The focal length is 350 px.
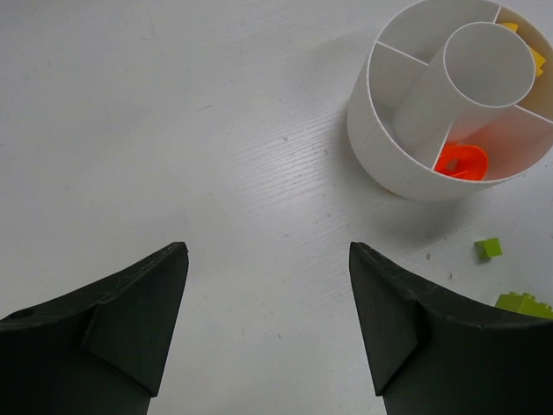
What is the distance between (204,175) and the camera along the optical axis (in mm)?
323

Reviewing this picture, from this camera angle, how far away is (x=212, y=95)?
339 millimetres

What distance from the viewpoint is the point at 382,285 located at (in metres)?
0.100

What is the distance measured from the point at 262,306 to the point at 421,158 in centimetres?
18.0

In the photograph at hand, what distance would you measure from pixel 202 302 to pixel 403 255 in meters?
0.186

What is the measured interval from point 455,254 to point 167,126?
298 millimetres

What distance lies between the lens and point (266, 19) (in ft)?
1.172

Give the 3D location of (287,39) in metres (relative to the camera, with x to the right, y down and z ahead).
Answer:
(0.011, -0.173, 0.354)

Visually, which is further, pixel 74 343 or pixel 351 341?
pixel 351 341

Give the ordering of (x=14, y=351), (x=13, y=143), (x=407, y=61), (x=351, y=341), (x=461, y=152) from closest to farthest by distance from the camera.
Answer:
(x=14, y=351)
(x=407, y=61)
(x=461, y=152)
(x=351, y=341)
(x=13, y=143)

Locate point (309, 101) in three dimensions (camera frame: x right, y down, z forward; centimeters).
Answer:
(3.2, -10.5, 34.1)

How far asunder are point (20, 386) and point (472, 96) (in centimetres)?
31.9

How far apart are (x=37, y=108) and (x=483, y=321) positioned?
39.8 centimetres

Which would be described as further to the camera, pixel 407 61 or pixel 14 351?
pixel 407 61

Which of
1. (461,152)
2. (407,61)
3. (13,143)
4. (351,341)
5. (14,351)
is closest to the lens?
(14,351)

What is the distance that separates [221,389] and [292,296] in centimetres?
9.8

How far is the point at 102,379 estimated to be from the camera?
0.259ft

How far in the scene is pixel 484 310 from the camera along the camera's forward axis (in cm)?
7.3

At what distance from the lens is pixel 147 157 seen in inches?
12.80

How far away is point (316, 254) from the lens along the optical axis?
0.312 metres

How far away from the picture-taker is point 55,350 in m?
0.063

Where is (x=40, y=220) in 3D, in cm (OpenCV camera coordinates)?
(-21.4, 1.2, 31.1)

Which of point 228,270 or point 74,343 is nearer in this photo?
point 74,343
